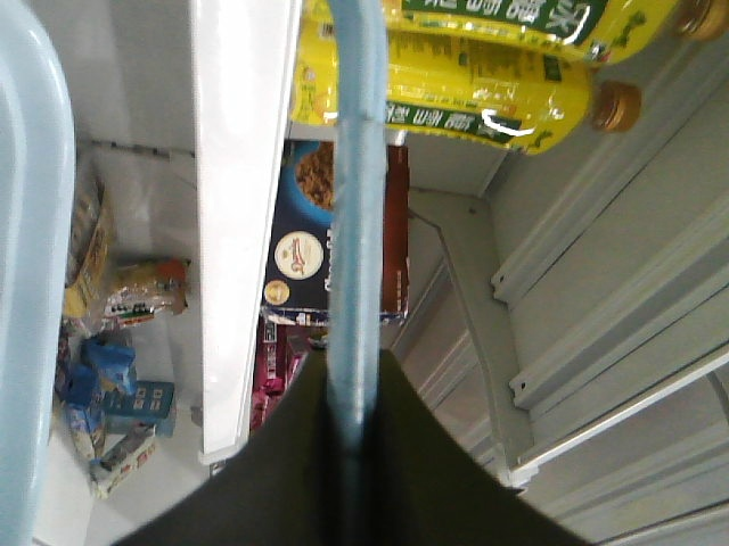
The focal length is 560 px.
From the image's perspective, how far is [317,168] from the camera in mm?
505

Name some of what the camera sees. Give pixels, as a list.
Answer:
- thin pale blue hoop handle (355, 228)

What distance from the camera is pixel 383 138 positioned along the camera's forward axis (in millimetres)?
97

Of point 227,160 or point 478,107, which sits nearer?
point 227,160

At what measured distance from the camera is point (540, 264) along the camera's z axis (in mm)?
580

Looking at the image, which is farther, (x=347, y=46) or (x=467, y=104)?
(x=467, y=104)

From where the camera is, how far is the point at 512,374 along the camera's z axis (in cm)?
56.9

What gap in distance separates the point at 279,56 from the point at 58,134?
0.087 metres

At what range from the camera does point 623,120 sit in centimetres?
34.7

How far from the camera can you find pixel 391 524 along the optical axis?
6.7cm

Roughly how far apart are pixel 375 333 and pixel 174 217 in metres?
0.682

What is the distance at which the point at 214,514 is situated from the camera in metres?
0.060

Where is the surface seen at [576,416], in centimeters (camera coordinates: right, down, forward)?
(18.3, 14.2, 46.4)

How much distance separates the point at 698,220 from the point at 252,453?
1.244 feet

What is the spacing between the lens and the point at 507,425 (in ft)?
1.775

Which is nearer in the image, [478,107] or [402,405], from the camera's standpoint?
[402,405]

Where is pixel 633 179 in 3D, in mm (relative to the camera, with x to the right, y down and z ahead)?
(225, -52, 455)

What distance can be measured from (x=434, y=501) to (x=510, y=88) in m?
0.296
